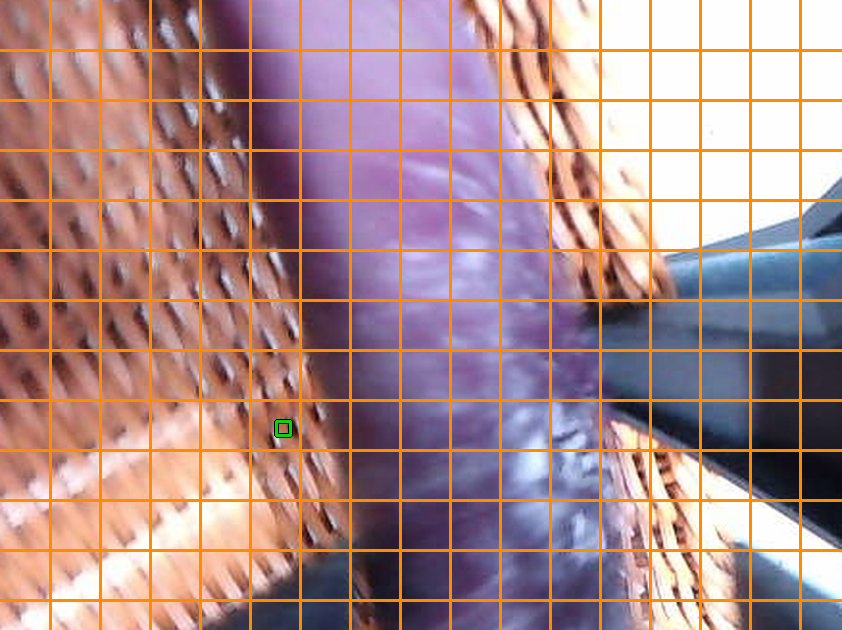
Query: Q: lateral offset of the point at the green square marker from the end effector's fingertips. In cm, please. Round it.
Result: Should be 6 cm to the left.
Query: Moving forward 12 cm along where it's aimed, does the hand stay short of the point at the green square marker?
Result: no
